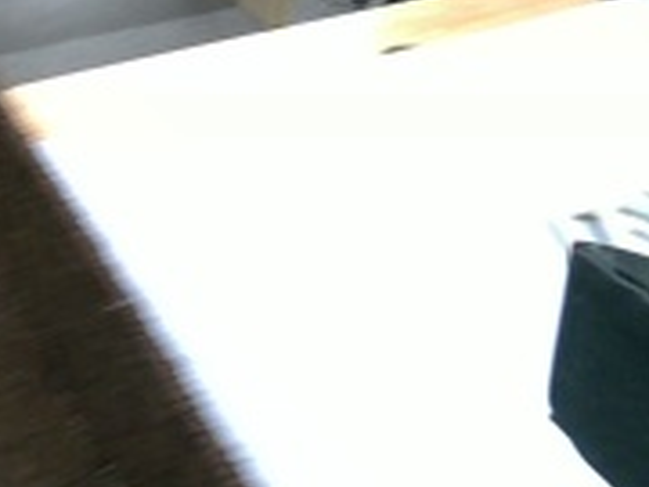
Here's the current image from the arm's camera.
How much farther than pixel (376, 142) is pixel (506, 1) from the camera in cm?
22.6
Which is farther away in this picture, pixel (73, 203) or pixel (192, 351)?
pixel (192, 351)
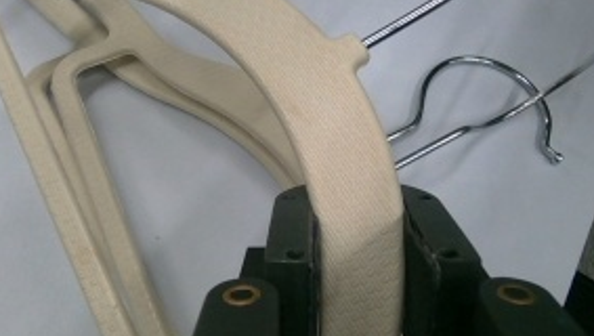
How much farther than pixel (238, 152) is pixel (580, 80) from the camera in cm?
2.7
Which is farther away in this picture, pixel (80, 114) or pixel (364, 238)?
pixel (80, 114)
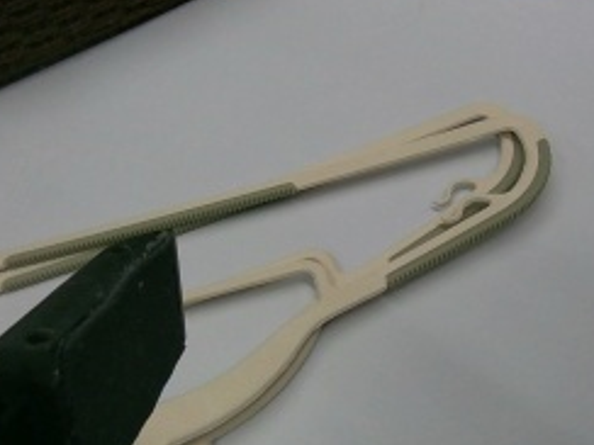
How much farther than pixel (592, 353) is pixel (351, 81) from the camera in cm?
15.5
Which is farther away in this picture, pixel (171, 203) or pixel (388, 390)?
pixel (171, 203)
